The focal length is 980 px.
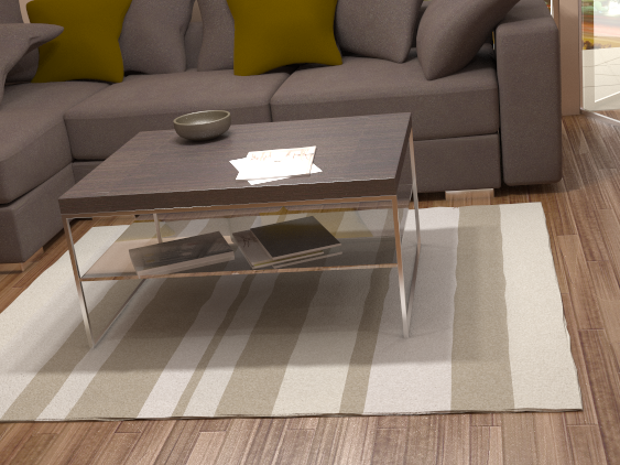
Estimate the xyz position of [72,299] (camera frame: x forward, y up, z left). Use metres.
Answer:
(3.86, -0.26, 0.94)

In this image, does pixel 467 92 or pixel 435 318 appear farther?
pixel 467 92

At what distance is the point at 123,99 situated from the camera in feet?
15.3

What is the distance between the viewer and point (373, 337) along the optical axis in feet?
10.6

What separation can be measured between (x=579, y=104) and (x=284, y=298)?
282 cm

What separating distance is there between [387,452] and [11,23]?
132 inches

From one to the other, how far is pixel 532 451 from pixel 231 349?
113 cm

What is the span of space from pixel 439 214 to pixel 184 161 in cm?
133

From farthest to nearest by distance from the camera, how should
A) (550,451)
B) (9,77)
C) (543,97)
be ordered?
(9,77)
(543,97)
(550,451)

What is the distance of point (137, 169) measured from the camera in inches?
136

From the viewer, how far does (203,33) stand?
5.38 metres

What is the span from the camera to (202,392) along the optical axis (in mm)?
3004

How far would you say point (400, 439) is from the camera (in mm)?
2653

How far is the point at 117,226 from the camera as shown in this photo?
184 inches

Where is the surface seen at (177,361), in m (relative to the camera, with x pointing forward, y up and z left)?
(3.23, -0.43, 0.44)

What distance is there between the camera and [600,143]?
5070 millimetres

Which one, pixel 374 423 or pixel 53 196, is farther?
pixel 53 196

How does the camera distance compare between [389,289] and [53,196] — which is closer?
[389,289]

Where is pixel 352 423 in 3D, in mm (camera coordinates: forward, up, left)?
(2756, -541, -122)

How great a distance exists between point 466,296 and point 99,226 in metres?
2.02

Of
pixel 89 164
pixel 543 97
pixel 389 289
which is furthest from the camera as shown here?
pixel 89 164

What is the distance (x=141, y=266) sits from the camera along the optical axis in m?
3.32

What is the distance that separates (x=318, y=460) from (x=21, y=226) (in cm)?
210
